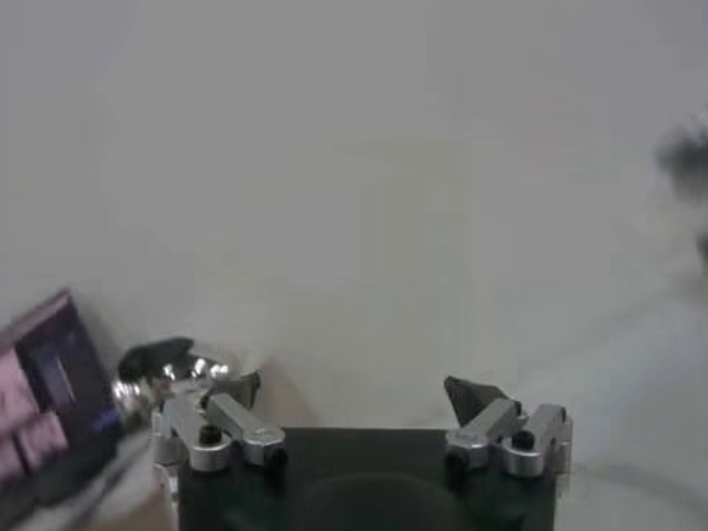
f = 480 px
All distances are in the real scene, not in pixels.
* **straight-line distance pixel (336, 195) to pixel (173, 339):** 34 centimeters.
* **sensor-to-pixel (173, 339) distance:** 73 centimeters.
* **pixel (329, 400) observed depth:** 75 centimeters.
* **lens-to-pixel (186, 387) distance:** 72 centimeters.
